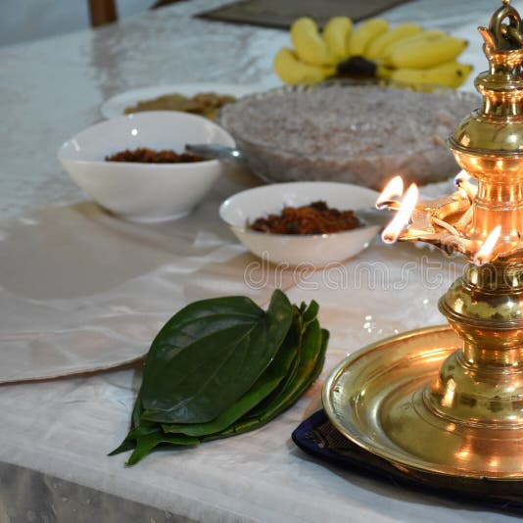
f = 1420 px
Query: Of the serving bowl @ x=348, y=132 and the small white bowl @ x=145, y=177, name the bigger one.
Result: serving bowl
Query: Could you figure out which of the brass tray and the banana bunch is farther away?
Result: banana bunch
Query: Figure out the length of the banana bunch. (in metres)
Result: 0.25
Query: What depth does the camera see the small white bowl @ x=145, y=177 at, in metres?
Result: 1.33
Query: I'd like the distance from the camera to the serving bowl @ x=348, y=132. (in metres)
Result: 1.40
